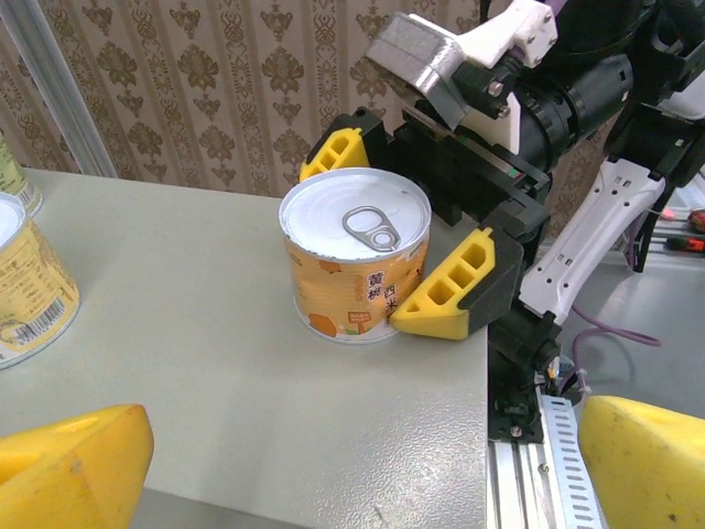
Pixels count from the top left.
(1) Please tell me the depth of the spot at (234, 77) as seen from the camera. Report lengths in centimetres.
Solution: 69.1 centimetres
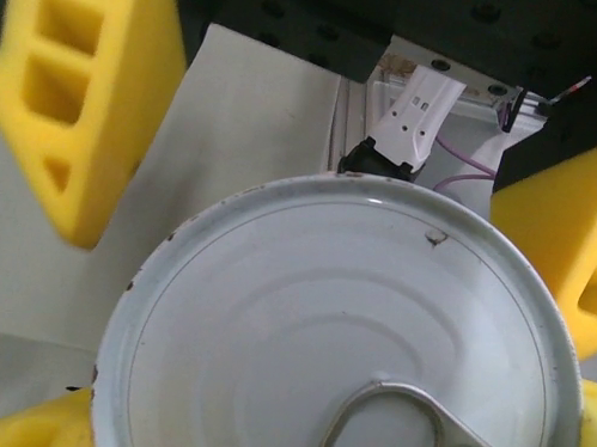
(2) Please tell me the depth of the spot at (505, 410) as seen from the camera. Report lengths in centimetres.
Solution: 6.7 centimetres
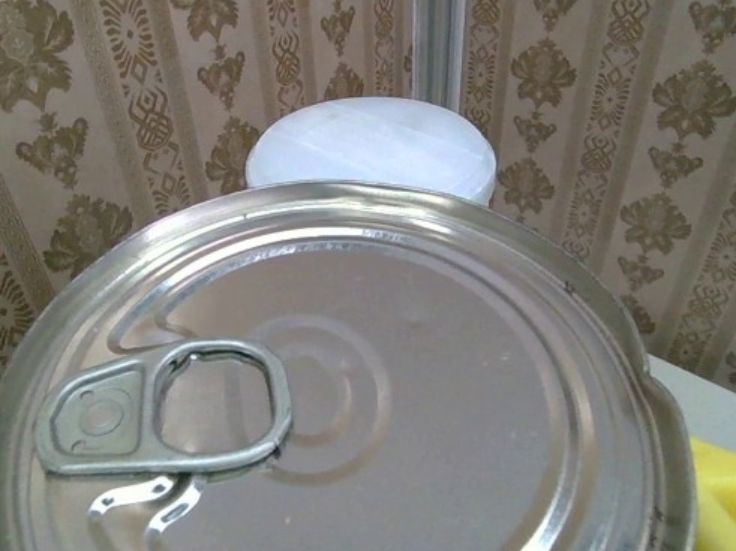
(3) Please tell me the depth of the spot at (194, 301) as seen from the camera. Report lengths in centimetres.
Solution: 8.8 centimetres
